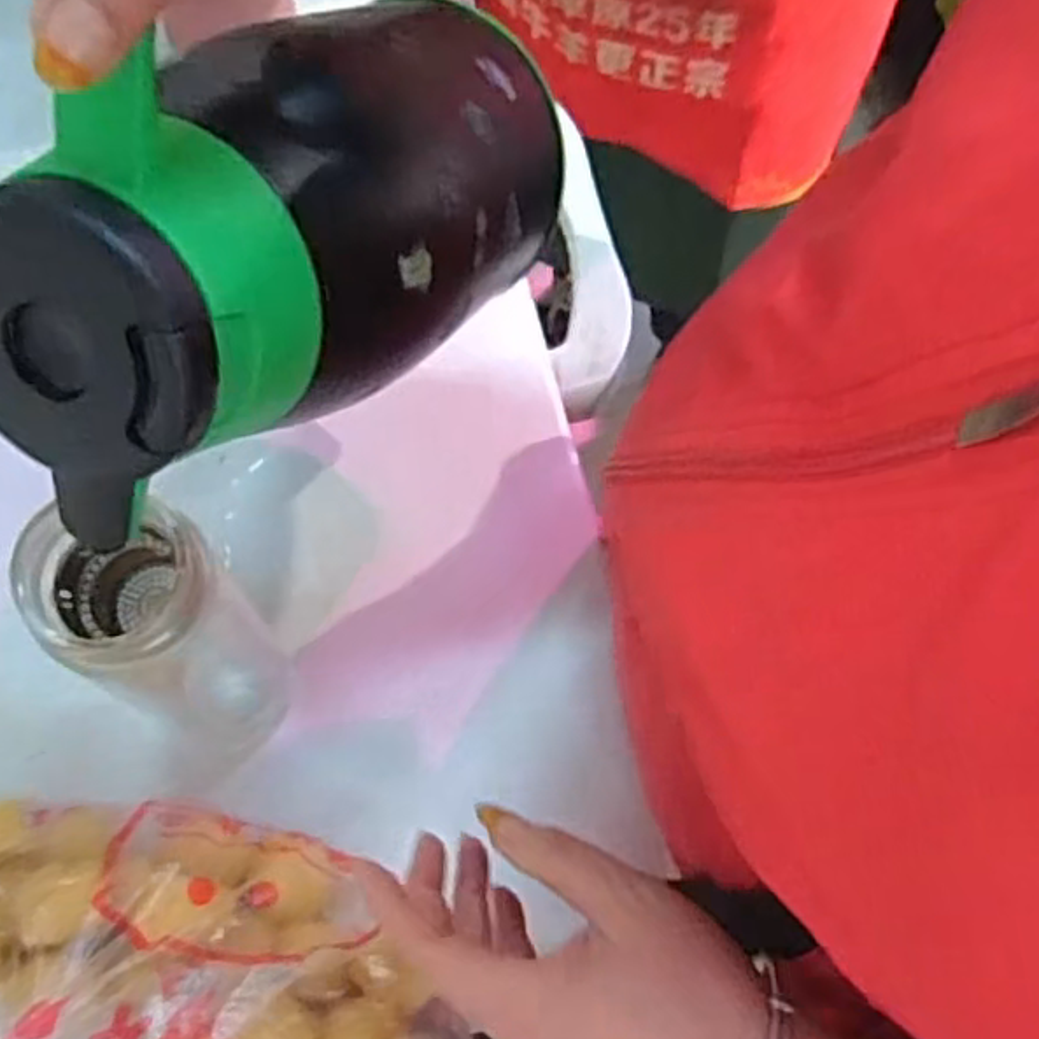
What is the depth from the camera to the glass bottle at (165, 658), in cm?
42.1
